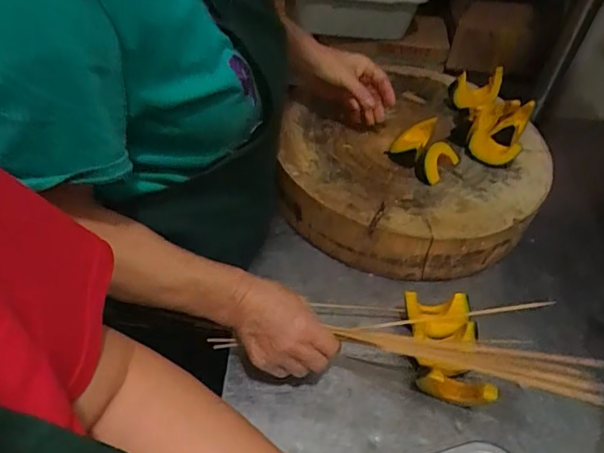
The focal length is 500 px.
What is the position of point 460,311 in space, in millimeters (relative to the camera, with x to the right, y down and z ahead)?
(191, 103, 599)

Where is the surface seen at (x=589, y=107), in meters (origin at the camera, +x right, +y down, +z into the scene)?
(0.760, -0.315, 1.319)

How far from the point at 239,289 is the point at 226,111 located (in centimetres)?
17.4

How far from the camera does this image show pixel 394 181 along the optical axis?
27.21 inches

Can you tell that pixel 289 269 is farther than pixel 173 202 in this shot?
Yes

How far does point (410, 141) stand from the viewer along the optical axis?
71.3 centimetres

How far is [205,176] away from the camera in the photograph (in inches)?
20.69

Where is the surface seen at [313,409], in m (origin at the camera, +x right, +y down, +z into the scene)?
(0.013, 0.200, 0.544)

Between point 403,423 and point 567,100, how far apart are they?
3.815ft

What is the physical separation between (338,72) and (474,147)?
222 millimetres

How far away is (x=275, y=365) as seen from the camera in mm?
512

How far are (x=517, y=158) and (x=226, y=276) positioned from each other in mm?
464

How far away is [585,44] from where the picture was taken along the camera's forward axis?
121.9cm

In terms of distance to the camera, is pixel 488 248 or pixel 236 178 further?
pixel 488 248

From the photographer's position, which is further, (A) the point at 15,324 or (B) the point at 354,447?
(B) the point at 354,447

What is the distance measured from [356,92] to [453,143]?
6.32 inches

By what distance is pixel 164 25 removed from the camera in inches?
17.57

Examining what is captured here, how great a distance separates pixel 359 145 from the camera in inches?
29.19

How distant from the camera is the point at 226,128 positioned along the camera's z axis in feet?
1.593

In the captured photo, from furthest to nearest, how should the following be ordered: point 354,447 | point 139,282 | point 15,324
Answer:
point 354,447 > point 139,282 > point 15,324

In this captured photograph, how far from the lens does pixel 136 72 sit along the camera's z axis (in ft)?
1.318

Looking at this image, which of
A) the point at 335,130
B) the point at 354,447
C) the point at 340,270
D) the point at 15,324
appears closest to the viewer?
the point at 15,324

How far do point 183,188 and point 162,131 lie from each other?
7.5cm
